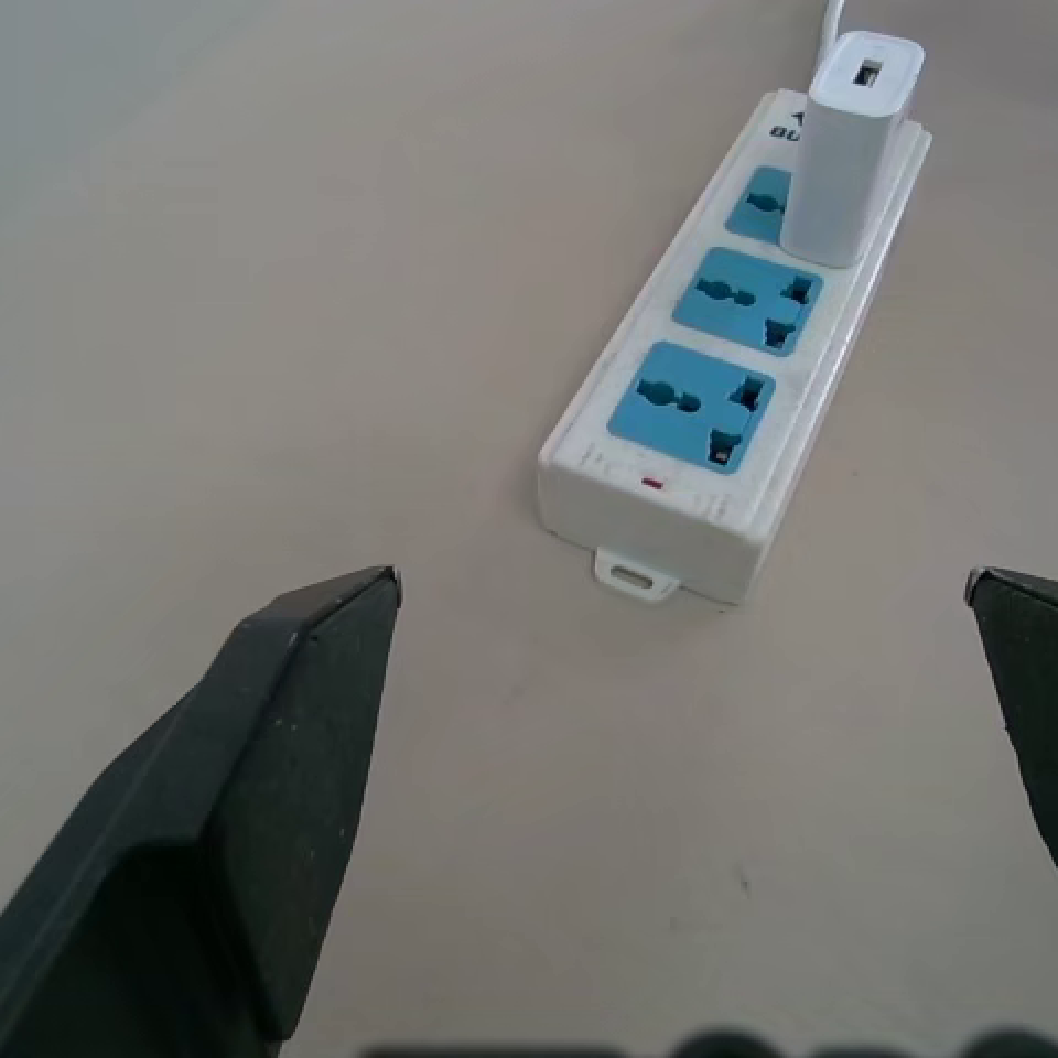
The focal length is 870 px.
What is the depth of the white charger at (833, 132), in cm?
20.8
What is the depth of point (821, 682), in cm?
20.5
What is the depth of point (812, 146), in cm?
21.1
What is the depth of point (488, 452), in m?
0.239
